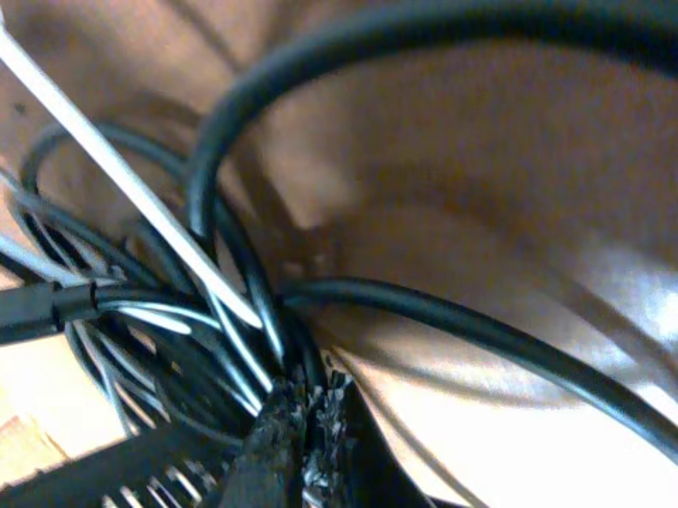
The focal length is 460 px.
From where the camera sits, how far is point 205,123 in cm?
8.4

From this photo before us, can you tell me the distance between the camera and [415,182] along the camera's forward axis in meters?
0.072

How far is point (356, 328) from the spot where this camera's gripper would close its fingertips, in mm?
22

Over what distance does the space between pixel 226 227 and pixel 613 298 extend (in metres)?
0.068

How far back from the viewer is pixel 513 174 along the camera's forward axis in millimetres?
64

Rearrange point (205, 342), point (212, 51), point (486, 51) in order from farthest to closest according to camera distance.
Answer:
point (205, 342) → point (212, 51) → point (486, 51)

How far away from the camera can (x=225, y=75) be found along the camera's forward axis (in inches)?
3.13

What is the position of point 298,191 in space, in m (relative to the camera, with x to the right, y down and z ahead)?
(-0.008, -0.012, 0.087)

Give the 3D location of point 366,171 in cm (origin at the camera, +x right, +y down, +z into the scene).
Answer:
(0.4, -1.4, 7.6)

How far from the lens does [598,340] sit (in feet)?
0.235

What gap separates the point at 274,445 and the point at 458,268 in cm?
4.1

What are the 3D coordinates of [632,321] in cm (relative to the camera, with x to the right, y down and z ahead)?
(4.1, 0.9, 6.7)

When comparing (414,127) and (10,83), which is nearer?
(414,127)

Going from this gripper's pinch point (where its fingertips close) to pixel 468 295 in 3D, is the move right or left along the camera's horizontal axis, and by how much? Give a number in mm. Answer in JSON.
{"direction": "right", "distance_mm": 29}

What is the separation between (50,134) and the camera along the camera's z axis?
0.400ft

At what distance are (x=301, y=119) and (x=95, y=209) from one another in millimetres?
91

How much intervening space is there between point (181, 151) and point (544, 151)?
7.3cm

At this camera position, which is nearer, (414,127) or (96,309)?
(414,127)

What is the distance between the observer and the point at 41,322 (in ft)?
0.381

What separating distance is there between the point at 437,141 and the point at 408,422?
7.2 cm

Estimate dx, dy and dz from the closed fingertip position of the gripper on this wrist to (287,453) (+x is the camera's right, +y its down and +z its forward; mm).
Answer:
(0, -5, -27)

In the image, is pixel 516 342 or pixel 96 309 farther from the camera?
pixel 96 309

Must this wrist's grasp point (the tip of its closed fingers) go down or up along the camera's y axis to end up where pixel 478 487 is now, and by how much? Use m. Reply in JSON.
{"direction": "down", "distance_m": 0.021}

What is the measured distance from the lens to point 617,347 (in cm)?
7.0

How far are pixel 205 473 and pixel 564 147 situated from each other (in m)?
0.100

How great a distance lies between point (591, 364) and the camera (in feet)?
0.245

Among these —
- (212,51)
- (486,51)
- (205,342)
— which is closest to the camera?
(486,51)
